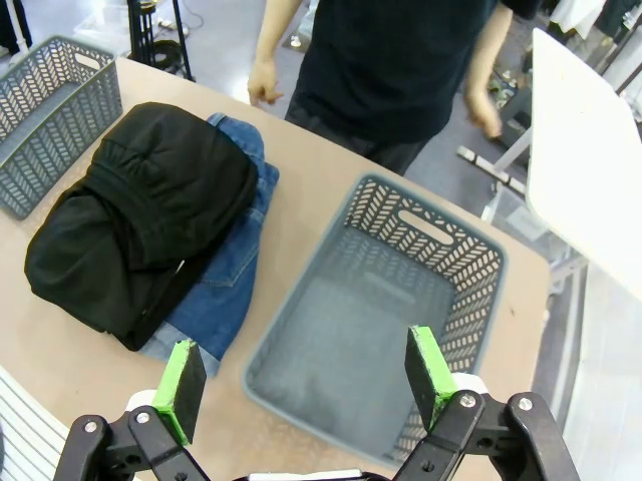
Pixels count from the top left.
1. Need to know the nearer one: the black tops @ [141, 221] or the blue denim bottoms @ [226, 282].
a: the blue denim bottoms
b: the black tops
b
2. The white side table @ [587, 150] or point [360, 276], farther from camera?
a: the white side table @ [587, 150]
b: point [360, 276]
a
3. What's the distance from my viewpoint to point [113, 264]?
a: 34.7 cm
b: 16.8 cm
a
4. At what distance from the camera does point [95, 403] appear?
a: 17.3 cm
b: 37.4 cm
b
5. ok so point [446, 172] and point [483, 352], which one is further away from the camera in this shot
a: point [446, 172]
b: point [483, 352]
a
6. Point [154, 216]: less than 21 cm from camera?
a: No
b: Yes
a
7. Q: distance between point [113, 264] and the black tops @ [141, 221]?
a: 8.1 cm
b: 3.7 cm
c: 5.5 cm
c
